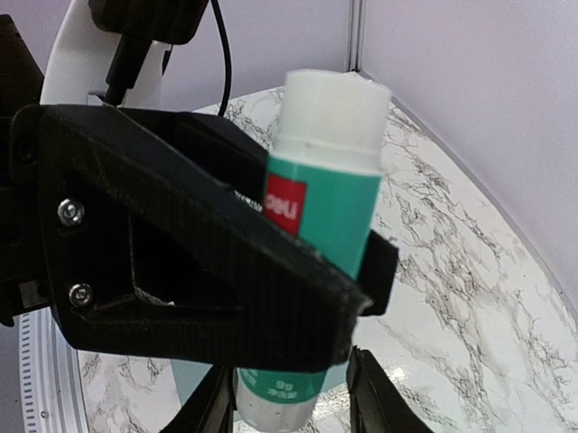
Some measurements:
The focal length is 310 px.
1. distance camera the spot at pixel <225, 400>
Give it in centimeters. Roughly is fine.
8
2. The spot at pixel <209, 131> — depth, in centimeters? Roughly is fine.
9
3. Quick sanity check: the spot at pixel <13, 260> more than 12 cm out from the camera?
no
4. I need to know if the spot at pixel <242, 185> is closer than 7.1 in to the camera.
yes
